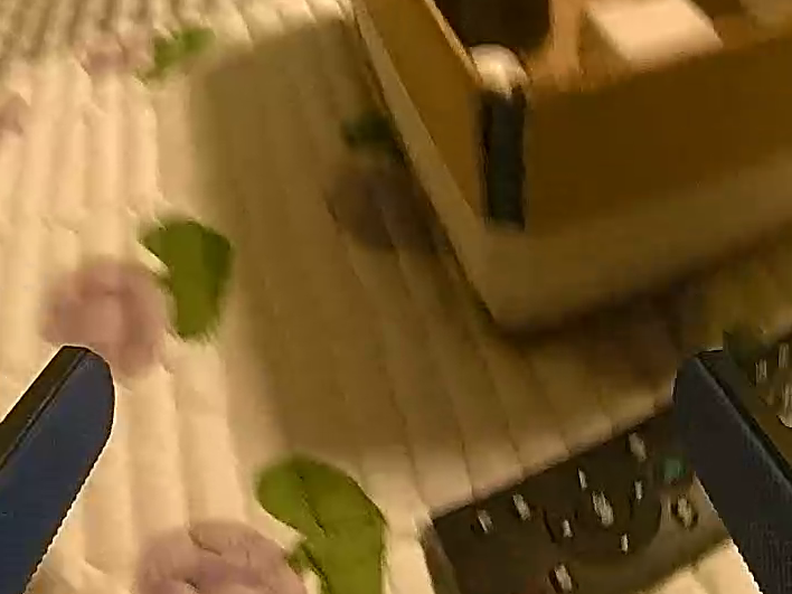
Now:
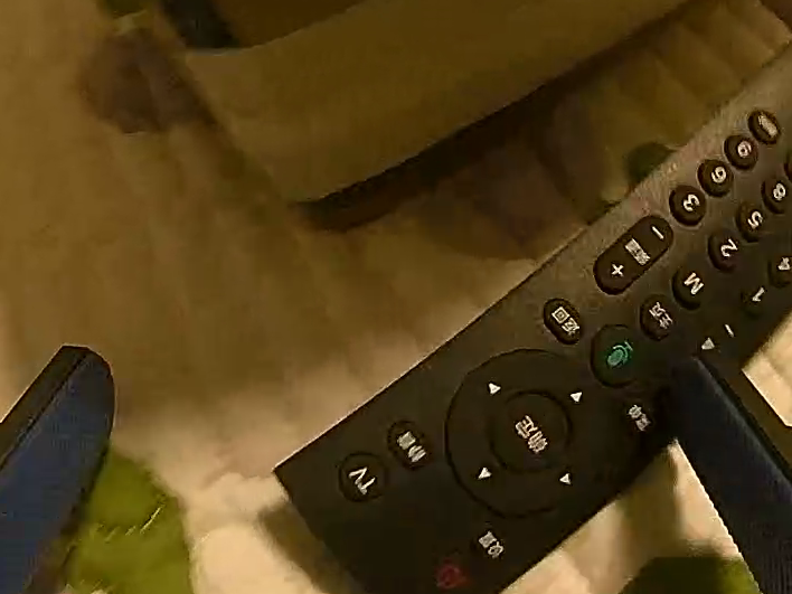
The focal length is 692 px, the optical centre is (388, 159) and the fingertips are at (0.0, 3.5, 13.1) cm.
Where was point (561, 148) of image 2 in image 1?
[681, 319]
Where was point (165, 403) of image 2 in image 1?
[381, 450]
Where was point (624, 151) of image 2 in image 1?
[725, 327]
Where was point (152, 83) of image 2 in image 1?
[386, 211]
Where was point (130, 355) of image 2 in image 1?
[359, 412]
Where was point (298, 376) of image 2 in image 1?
[476, 447]
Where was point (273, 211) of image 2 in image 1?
[473, 325]
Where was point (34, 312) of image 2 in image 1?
[284, 371]
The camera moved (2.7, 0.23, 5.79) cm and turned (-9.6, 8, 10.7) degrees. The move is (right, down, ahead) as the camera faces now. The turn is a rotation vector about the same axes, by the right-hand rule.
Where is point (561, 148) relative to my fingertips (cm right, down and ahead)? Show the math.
In image 1: (681, 319)
Lens distortion: too large to triangulate
Depth ≈ 14.6 cm
Right of the camera = (x - centre x) * depth / focal length = (561 - 388) * 14.6 / 692 = 3.6 cm
Down from the camera = (y - centre y) * depth / focal length = (148 - 159) * 14.6 / 692 = -0.2 cm
From the fingertips = (right, down, depth) - fingertips = (3.6, -0.2, 14.6) - (0.0, 3.5, 13.1) = (3.6, -3.7, 1.5) cm
If I closed now, would that point be between the fingertips? no
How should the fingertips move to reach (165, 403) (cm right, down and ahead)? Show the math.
In image 1: (381, 450)
Lens distortion: too large to triangulate
Depth ≈ 11.6 cm
Right of the camera ≈ -4.1 cm
Down from the camera ≈ 4.5 cm
From the fingertips = (right, down, depth) - fingertips = (-4.1, 4.5, 11.6) - (0.0, 3.5, 13.1) = (-4.1, 1.0, -1.5) cm
If I closed now, would that point be between the fingertips? maybe
